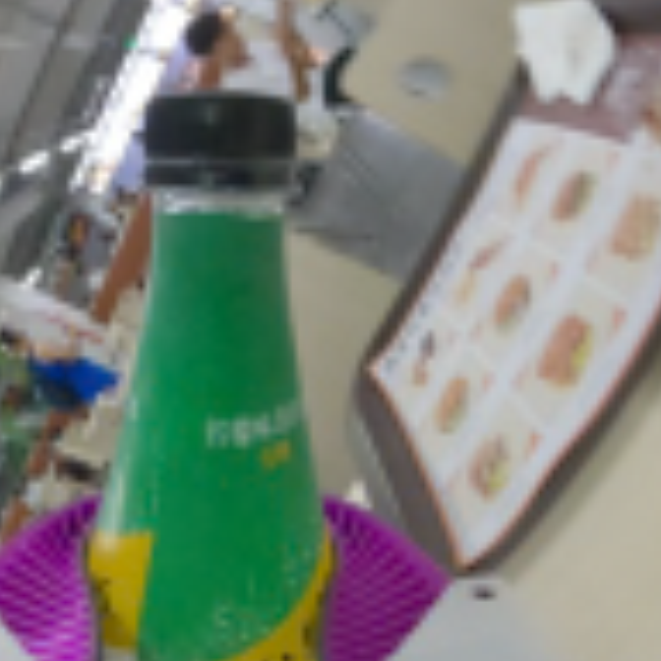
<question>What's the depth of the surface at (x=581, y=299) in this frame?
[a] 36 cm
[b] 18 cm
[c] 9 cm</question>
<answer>a</answer>
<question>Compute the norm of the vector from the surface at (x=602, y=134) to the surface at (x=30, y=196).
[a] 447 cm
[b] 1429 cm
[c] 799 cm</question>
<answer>c</answer>
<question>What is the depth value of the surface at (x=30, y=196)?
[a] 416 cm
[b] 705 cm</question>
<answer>b</answer>
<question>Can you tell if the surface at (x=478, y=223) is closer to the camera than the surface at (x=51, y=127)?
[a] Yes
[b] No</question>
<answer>a</answer>
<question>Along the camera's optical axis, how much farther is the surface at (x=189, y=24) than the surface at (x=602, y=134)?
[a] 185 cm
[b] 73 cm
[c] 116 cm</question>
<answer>a</answer>
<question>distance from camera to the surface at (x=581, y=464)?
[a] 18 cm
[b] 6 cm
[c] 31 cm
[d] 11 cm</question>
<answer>c</answer>
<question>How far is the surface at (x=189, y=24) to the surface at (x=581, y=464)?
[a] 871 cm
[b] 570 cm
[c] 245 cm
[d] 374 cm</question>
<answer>c</answer>
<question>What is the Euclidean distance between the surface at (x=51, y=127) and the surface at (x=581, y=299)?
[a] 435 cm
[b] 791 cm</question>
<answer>b</answer>
